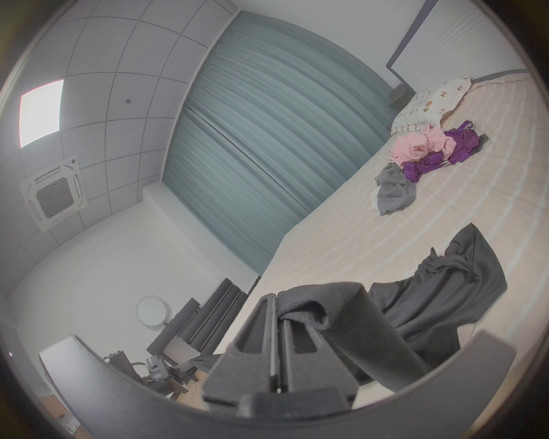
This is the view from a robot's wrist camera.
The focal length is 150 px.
(1) Distance of the point at column 152, row 121 from the lens?
a) 0.5 ft
b) 2.3 ft
c) 5.0 ft
d) 1.1 ft
Solution: c
(2) Which is farther from the spot the photo was taken from, the point at column 240, row 163 or the point at column 309, row 108?
a) the point at column 240, row 163
b) the point at column 309, row 108
Solution: a
(3) Give me the direct distance from the point at column 174, row 342 to the point at column 161, row 146.
a) 28.4 ft
b) 20.2 ft
c) 14.4 ft
d) 10.3 ft
Solution: d
(4) How much distance separates the camera from the point at column 174, row 342?
a) 2.0 ft
b) 3.1 ft
c) 1.2 ft
d) 4.9 ft
Solution: d
